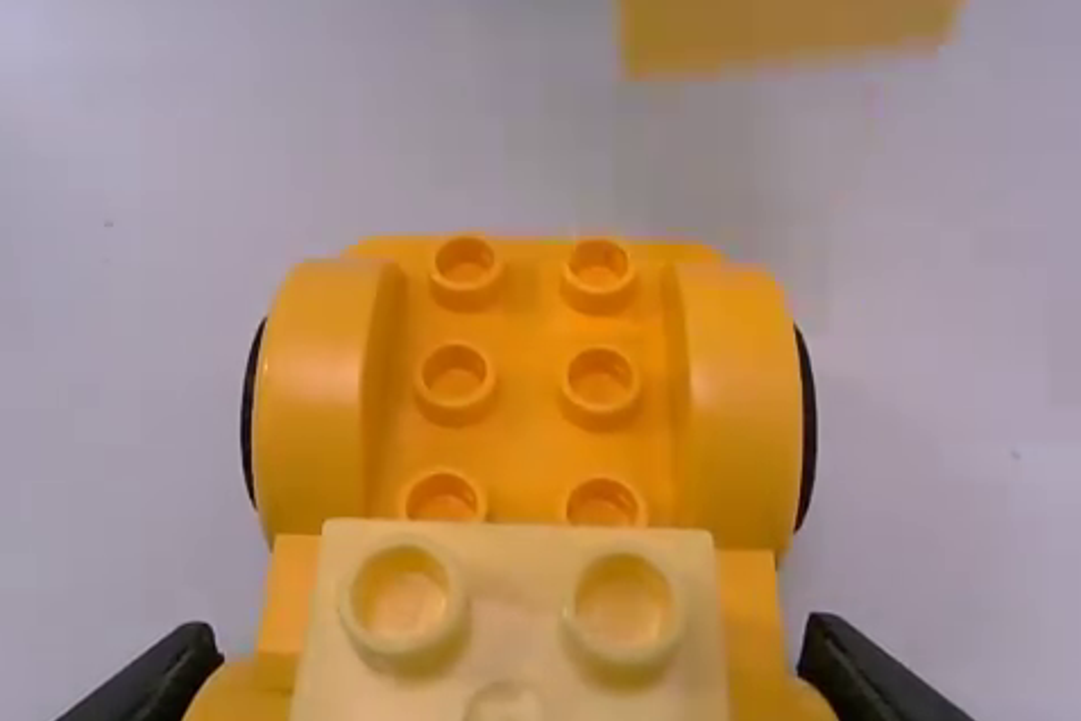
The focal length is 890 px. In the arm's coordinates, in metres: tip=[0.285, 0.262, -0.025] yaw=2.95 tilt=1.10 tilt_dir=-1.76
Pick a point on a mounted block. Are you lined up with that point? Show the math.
Mounted block: at (504, 699)
Spot straight below the gripper: (512, 672)
Gap right in the image ≈ 0.000 m
Gap up in the image ≈ -0.010 m
Image right, in the arm's axes = (cos(yaw), sin(yaw)) = (cos(2.95), sin(2.95)) = (-0.982, 0.190)
Image up, in the arm's axes = (-sin(yaw), cos(yaw)) = (-0.190, -0.982)
Move = gap right · image right + gap up · image up = 0.000 · (-0.982, 0.190) + (-0.010) · (-0.190, -0.982) = (0.002, 0.010) m
Goal = tip + move = (0.285, 0.262) + (0.002, 0.010) = (0.287, 0.272) m
Distance to move = √(0.002² + 0.010²) = 0.010 m
Lined up (within 0.02 m)? 0.010 < 0.02, so yes
